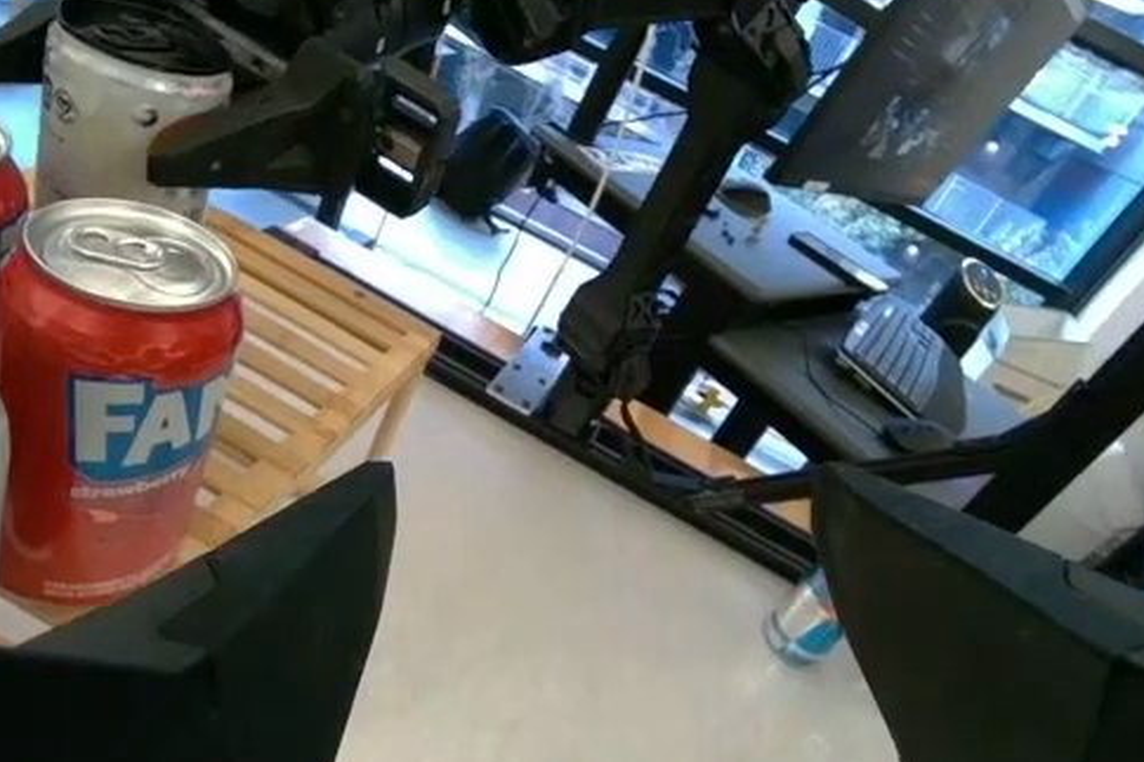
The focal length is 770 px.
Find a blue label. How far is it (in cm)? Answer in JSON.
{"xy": [137, 425], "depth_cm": 20.9}
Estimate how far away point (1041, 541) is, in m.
3.103
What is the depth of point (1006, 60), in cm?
105.8
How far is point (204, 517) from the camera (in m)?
0.298
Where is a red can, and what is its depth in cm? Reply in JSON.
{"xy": [116, 303], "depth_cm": 19.3}
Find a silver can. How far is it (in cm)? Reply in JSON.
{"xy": [133, 69], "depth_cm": 23.0}
